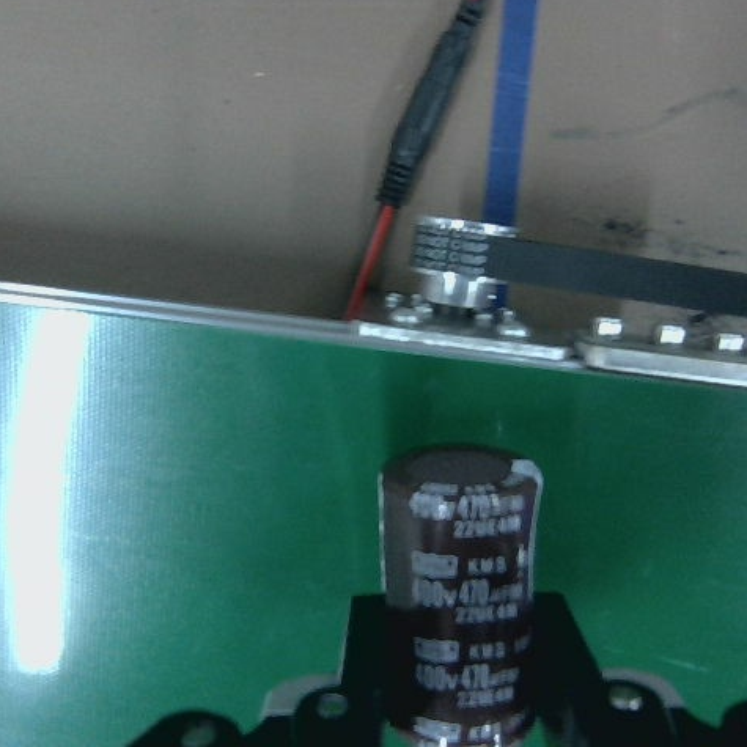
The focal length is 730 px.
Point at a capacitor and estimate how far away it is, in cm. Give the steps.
Pixel: (458, 504)
Endpoints: (386, 596), (532, 596)
Apparent size = 532 − 386 = 146 px
Real size ≈ 2.8 cm
Distance = focal length × real size / apparent size = 730 × 2.8 / 146 = 14.0 cm
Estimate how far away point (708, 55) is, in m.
0.212
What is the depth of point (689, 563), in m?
0.170
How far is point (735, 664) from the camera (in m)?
0.176
